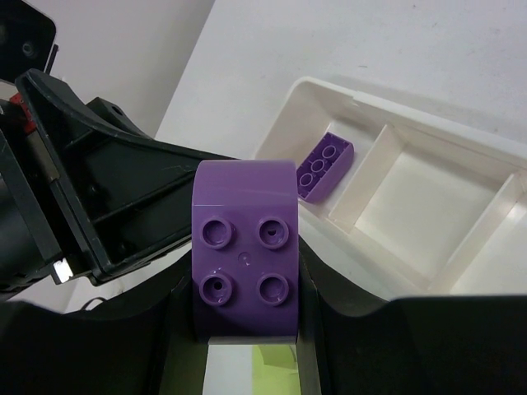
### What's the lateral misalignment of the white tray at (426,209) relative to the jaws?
Something like 12.3cm to the right.

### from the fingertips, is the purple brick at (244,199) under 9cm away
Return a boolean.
True

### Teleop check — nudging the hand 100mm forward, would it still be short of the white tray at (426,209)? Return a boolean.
False

